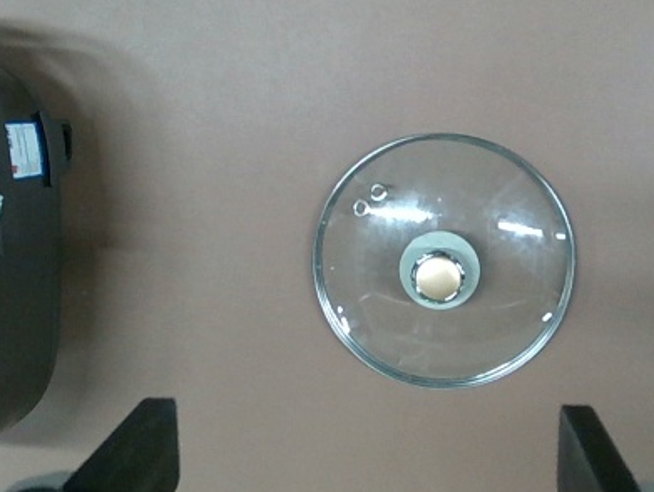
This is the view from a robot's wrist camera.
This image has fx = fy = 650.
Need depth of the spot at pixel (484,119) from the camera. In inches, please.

22 inches, roughly.

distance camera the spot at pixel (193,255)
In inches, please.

Roughly 25 inches from the viewpoint.

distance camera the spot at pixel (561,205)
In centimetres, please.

It's 57 centimetres away.

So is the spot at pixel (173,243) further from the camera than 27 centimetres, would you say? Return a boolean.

true

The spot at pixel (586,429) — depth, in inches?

Close to 5 inches.

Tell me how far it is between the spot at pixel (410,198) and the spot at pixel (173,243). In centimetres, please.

Around 23 centimetres.

